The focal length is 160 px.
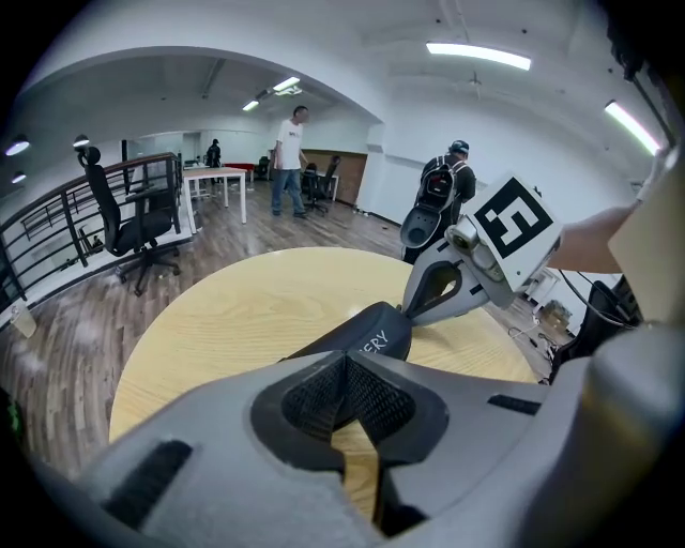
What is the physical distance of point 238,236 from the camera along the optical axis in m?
1.797

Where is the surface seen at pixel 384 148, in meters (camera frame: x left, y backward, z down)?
(-0.935, -3.050, -2.777)

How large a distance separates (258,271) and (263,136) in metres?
7.140

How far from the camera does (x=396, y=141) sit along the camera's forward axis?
2.867 meters

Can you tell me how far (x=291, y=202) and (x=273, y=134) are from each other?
12.952 ft

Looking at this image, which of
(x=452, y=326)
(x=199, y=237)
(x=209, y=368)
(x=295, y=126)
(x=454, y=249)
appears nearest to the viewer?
(x=209, y=368)

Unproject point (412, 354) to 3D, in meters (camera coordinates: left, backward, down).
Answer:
(-0.088, -0.182, 0.105)

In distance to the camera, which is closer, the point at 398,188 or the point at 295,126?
the point at 295,126

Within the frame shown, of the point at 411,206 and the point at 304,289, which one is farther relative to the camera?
the point at 411,206

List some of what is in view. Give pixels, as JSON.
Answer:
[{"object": "railing", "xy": [64, 231]}]

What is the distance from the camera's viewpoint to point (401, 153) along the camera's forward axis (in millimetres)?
2913

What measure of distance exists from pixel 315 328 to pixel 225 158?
7.231 m

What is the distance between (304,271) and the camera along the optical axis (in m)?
0.282

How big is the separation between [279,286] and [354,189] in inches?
176.31

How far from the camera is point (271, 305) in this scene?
204 millimetres

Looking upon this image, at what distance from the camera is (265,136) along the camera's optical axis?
459.2cm

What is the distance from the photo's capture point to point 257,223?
2.224 meters

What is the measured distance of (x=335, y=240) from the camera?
223.3 cm
